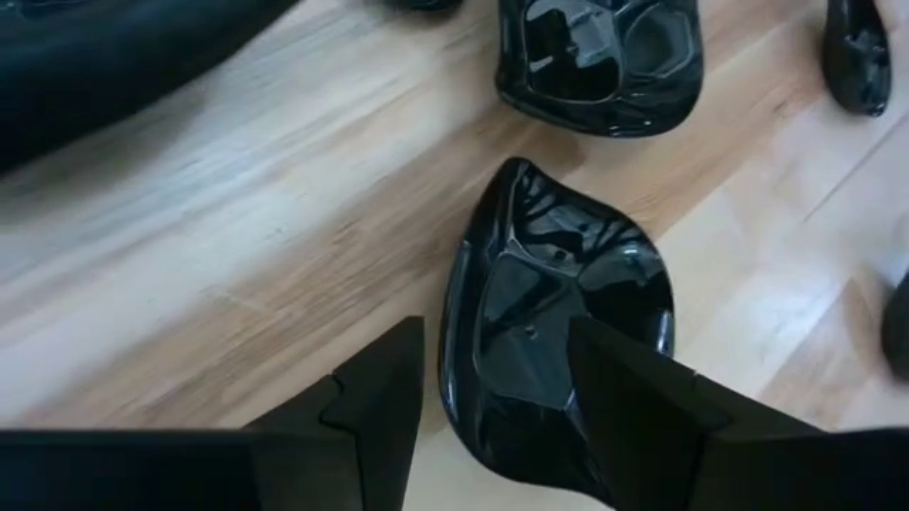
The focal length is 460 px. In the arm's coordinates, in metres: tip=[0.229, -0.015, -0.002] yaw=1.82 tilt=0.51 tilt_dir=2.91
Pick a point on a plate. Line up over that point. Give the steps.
Plate: at (553, 307)
Where the gripper would land: (467, 333)
Gap right in the picture ≈ 0.028 m
Gap up in the picture ≈ 0.007 m
Picture right, in the arm's axes = (cos(yaw), sin(yaw)) = (cos(1.82), sin(1.82)) = (-0.247, 0.969)
Picture up, in the arm's axes = (-sin(yaw), cos(yaw)) = (-0.969, -0.247)
Move = gap right × picture right + gap up × picture up = 0.028 × (-0.247, 0.969) + 0.007 × (-0.969, -0.247) = (-0.014, 0.025) m
Target = tip + move = (0.229, -0.015) + (-0.014, 0.025) = (0.215, 0.010) m
Length of the move = √((-0.014)² + 0.025²) = 0.029 m
Lined up before the move (within 0.02 m)? 0.029 ≥ 0.02, so no
